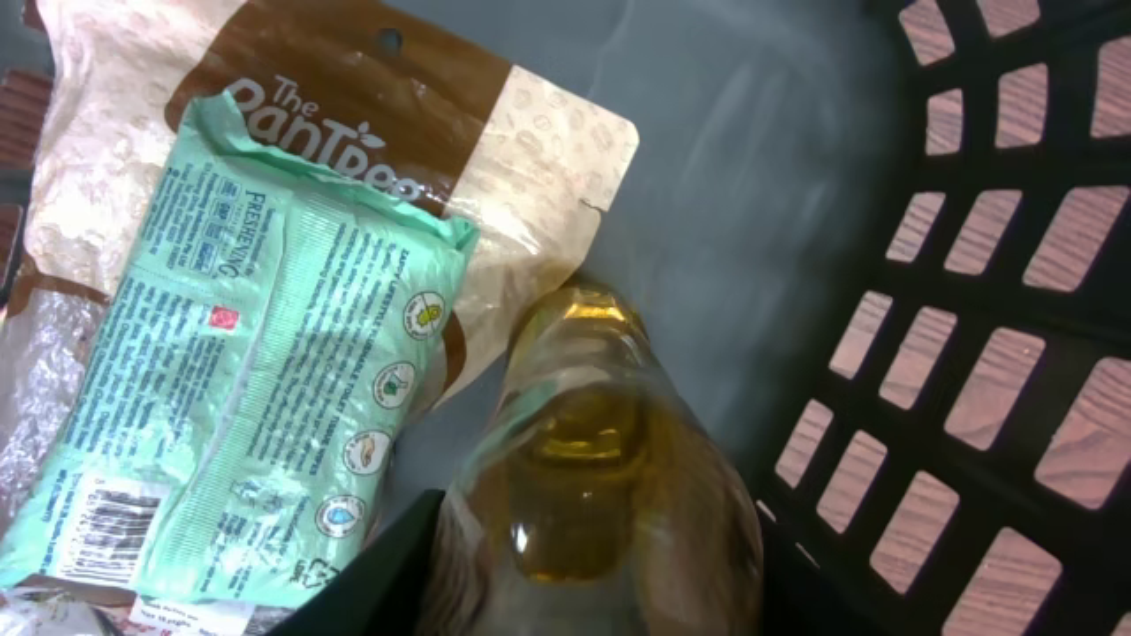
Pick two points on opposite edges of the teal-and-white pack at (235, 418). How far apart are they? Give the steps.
Actual span ≈ 11.4 cm
Opposite edges: (159, 597), (338, 178)
Apparent span = √((338 − 159)² + (597 − 178)²) = 456 px
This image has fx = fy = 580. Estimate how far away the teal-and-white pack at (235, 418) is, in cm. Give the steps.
Distance from the camera = focal length × actual span / apparent span = 580 × 11.4 / 456 = 14.5 cm
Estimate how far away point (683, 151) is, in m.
0.179
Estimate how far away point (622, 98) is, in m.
0.175
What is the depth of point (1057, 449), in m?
0.105
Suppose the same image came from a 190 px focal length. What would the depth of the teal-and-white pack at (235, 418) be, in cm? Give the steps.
Distance from the camera = focal length × actual span / apparent span = 190 × 11.4 / 456 = 4.8 cm
